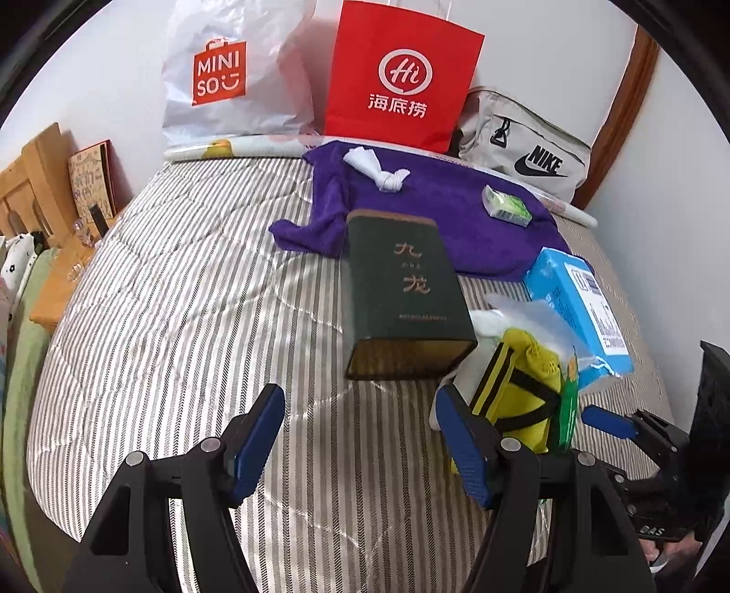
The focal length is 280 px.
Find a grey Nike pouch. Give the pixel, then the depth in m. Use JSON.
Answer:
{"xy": [524, 146], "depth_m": 0.389}

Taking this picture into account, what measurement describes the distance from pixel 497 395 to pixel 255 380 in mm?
166

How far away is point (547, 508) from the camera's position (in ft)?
0.522

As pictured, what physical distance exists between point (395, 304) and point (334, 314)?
0.078 meters

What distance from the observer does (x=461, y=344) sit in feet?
0.546

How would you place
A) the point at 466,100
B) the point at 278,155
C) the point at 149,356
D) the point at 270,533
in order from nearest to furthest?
the point at 270,533
the point at 149,356
the point at 278,155
the point at 466,100

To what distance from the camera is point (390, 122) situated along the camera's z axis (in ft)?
1.279

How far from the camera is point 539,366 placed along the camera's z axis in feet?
0.518

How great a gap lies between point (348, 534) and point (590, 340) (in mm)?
256

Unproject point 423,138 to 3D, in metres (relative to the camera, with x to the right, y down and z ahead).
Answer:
(0.112, -0.314, 0.414)

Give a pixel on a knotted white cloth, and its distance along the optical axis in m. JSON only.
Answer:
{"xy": [378, 171], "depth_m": 0.327}

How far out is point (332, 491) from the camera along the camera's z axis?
156mm

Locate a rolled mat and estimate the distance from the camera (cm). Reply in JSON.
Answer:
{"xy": [205, 151], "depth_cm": 32.3}

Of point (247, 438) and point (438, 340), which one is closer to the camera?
point (247, 438)

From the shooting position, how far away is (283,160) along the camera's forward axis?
0.366 metres

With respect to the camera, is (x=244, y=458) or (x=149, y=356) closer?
(x=244, y=458)

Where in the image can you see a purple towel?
(437, 214)

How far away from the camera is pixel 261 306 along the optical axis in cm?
22.3

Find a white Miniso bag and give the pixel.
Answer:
[227,77]

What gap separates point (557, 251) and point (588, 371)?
143 mm

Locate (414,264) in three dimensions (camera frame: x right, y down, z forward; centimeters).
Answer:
(3.7, -3.6, 18.9)

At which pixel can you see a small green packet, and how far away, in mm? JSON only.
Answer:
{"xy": [507, 205], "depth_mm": 354}

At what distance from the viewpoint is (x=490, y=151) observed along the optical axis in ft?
1.346
